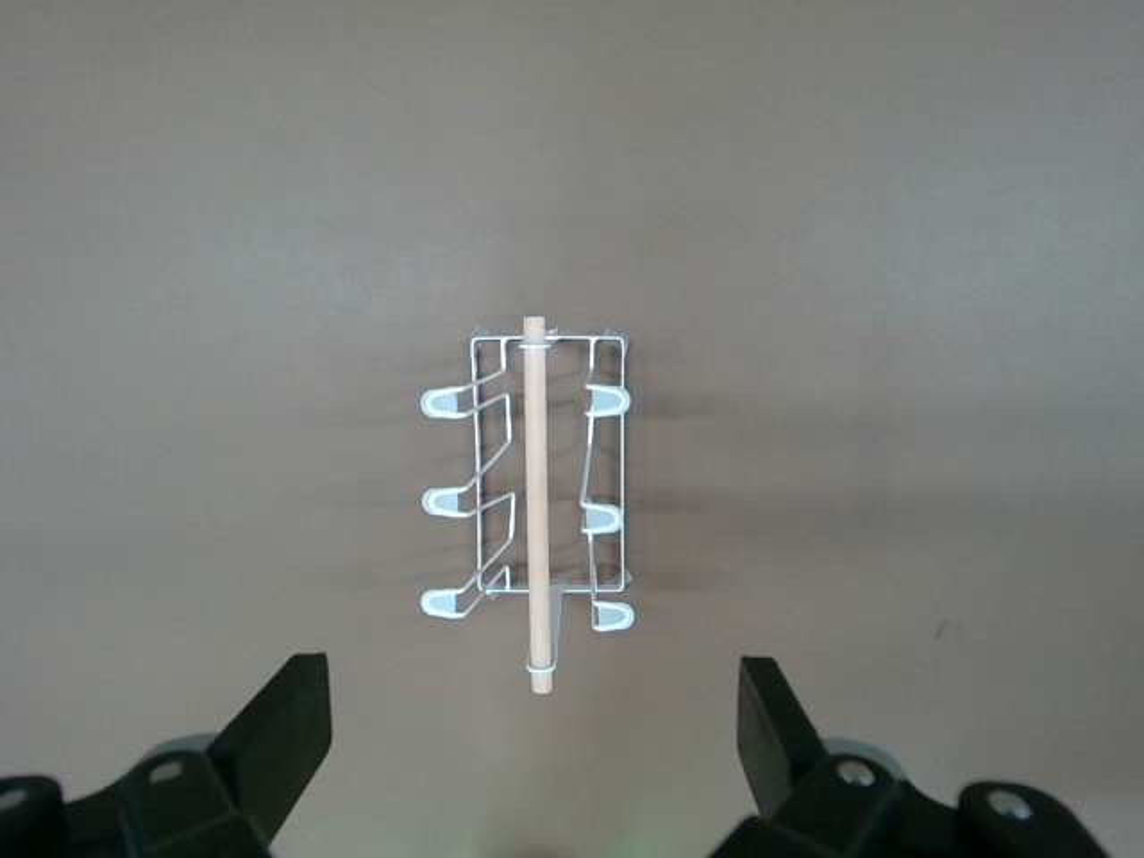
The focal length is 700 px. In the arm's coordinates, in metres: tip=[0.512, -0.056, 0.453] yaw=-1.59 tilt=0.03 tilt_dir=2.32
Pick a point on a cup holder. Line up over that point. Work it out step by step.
Cup holder: at (529, 506)
Going straight down, the gripper lands at: (576, 451)
Offset right in the image ≈ -0.026 m
Offset up in the image ≈ -0.012 m
Image right, in the arm's axes = (cos(yaw), sin(yaw)) = (cos(-1.59), sin(-1.59)) = (-0.019, -1.000)
Image up, in the arm's axes = (-sin(yaw), cos(yaw)) = (1.000, -0.019)
Move = offset right × image right + offset up × image up = -0.026 × (-0.019, -1.000) + (-0.012) × (1.000, -0.019) = (-0.012, 0.026) m
Target = tip + move = (0.512, -0.056) + (-0.012, 0.026) = (0.500, -0.030) m
Length of the move = √((-0.012)² + 0.026²) = 0.029 m
Lined up to begin with (within 0.02 m)? 0.029 ≥ 0.02, so no
